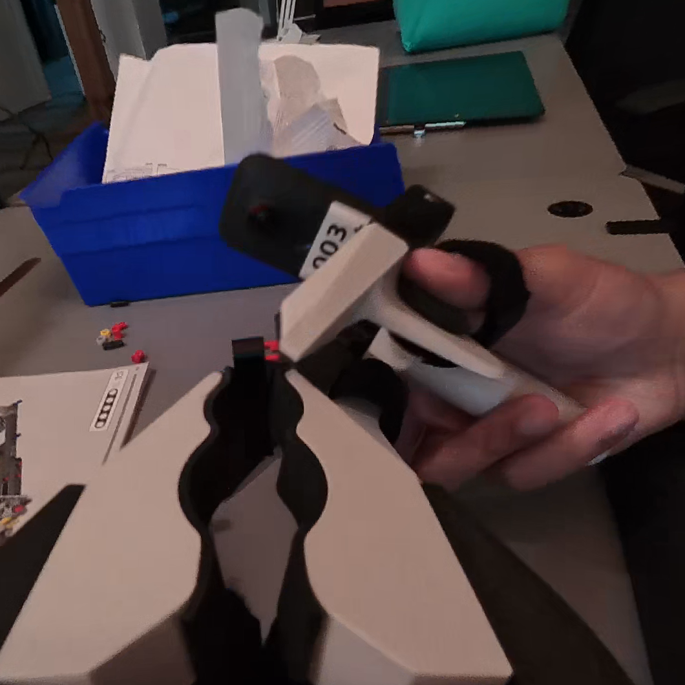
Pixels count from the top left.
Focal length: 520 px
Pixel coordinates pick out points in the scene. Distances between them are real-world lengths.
**Distance of the point at (29, 494) relative to the point at (249, 401)?**
21.8 cm.

**Report the depth value at the point at (249, 401).**
13.5 cm.

**At what distance from the camera does the point at (411, 195) appear?**
18.7 cm.

**Quick one: the point at (316, 548) nearer the lens than the point at (305, 404)? True or false?**
True.

